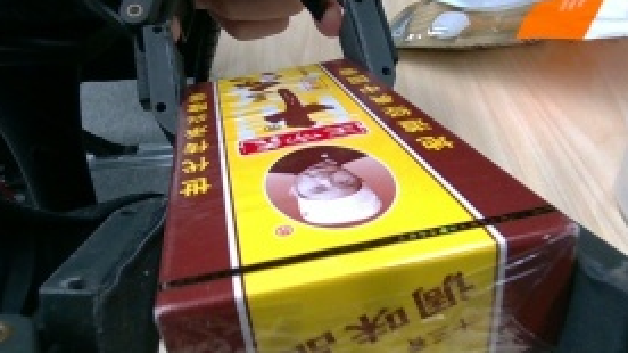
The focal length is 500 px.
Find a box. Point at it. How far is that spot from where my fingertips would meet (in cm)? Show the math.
Where the fingertips would meet: at (325, 222), depth ≈ 11.2 cm
Box: at (369, 258), depth ≈ 7.4 cm
Ahead = object depth − fingertip depth = 7.4 − 11.2 = -3.8 cm
Right of the fingertips ≈ 0.4 cm
Down from the fingertips ≈ 0.3 cm
Straight-line distance = √(ahead² + right² + down²) = √((-3.8)² + 0.4² + 0.3²) = 3.8 cm
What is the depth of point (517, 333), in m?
0.072
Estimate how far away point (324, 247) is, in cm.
7.7
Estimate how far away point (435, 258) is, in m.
0.074
